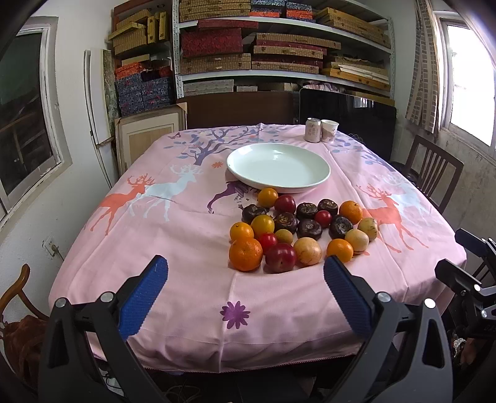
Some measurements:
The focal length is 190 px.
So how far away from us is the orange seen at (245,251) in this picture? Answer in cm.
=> 23.6cm.
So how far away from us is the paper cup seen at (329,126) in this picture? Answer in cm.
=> 63.8cm.
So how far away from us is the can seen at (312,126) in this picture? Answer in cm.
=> 65.2cm.
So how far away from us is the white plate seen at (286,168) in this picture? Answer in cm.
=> 48.5cm.
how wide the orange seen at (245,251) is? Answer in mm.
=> 43mm or so.
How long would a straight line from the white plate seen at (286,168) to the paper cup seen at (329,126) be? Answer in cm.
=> Straight line: 33.3cm.
